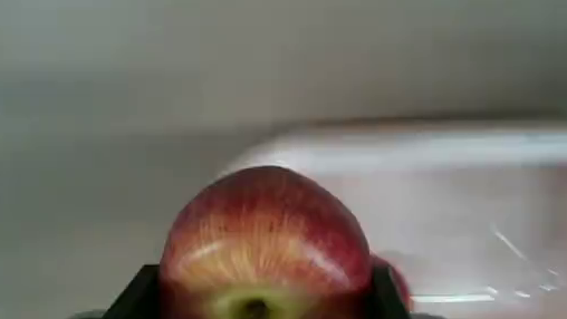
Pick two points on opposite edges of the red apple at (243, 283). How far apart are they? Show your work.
Physical span ≈ 6.4 cm
Edges: (161, 283), (370, 283)
Span in the image = 370 - 161 = 209 px
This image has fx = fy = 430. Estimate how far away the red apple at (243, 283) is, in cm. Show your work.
Depth = focal length · physical span / span in the image = 430 · 6.4 / 209 = 13.2 cm
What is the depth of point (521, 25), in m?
0.350
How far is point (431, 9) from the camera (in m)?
0.348
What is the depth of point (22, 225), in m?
0.405
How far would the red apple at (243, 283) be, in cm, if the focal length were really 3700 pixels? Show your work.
Depth = focal length · physical span / span in the image = 3700 · 6.4 / 209 = 113.3 cm
